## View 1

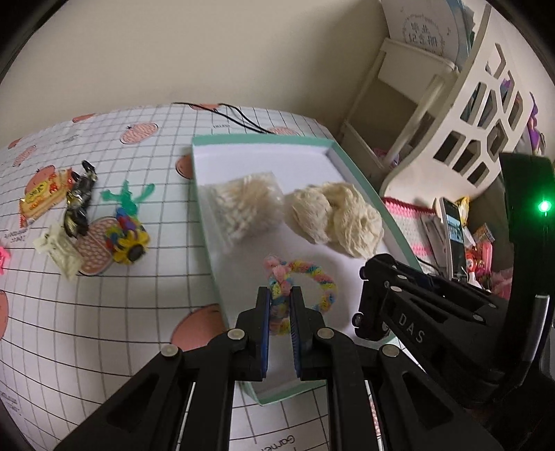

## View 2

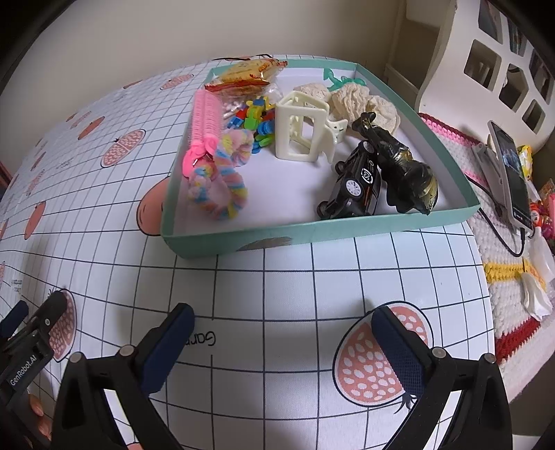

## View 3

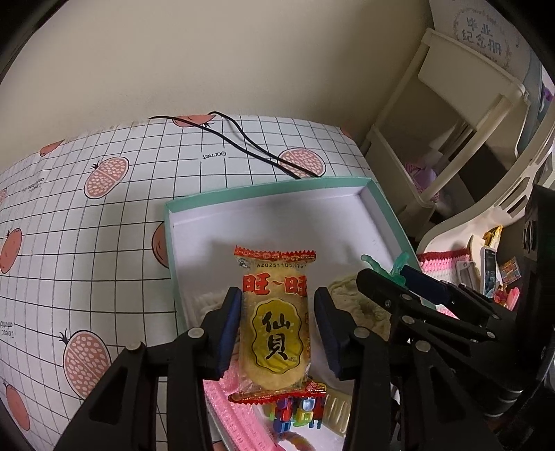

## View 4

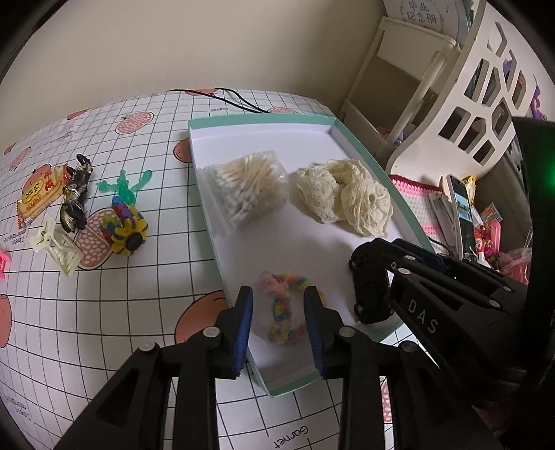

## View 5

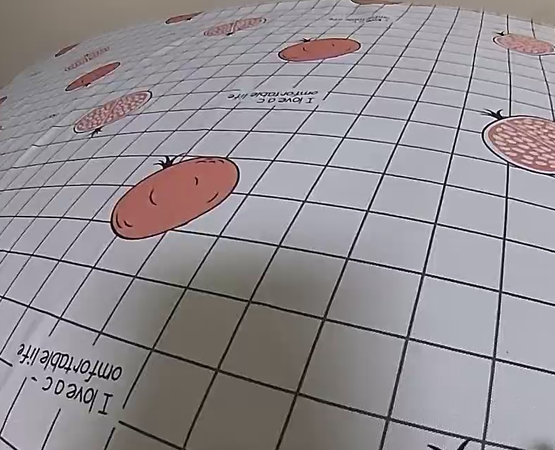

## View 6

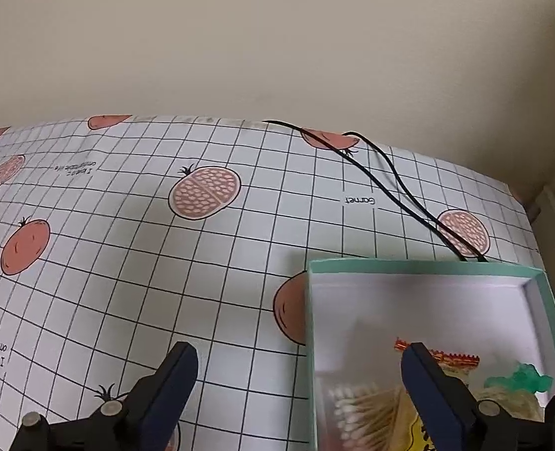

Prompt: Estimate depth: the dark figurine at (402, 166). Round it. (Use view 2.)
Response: about 0.10 metres

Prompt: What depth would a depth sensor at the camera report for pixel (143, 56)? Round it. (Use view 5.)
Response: about 0.46 metres

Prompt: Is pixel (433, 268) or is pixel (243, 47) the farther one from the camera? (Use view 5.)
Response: pixel (243, 47)

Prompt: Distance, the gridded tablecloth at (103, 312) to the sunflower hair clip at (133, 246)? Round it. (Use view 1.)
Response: about 0.06 metres

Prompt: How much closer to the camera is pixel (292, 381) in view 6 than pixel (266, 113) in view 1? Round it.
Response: 0.21 metres

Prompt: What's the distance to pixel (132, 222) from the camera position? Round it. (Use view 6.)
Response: about 0.24 metres

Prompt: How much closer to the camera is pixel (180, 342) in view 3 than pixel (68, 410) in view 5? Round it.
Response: 0.06 metres

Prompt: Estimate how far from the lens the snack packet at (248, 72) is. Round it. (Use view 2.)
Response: about 0.13 metres

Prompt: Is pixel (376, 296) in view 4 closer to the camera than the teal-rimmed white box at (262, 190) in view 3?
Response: yes

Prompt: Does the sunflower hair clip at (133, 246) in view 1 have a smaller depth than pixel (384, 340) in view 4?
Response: yes

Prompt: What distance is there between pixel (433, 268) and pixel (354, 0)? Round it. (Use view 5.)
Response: about 0.46 metres

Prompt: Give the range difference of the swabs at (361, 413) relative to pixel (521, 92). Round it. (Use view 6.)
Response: about -0.12 metres

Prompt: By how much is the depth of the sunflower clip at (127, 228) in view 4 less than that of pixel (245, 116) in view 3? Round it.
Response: 0.15 metres

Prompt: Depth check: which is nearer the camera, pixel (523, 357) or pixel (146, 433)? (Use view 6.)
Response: pixel (146, 433)

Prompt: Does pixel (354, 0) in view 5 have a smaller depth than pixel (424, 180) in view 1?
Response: no

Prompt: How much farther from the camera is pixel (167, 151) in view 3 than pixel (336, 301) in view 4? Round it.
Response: 0.05 metres

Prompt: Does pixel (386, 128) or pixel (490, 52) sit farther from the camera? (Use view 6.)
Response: pixel (386, 128)

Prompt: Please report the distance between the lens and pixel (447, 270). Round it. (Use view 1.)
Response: about 0.27 metres

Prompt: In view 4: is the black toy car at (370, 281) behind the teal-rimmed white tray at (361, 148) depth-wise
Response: no

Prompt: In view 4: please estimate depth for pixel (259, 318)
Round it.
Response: about 0.15 metres

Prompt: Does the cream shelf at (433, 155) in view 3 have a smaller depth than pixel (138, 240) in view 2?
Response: no

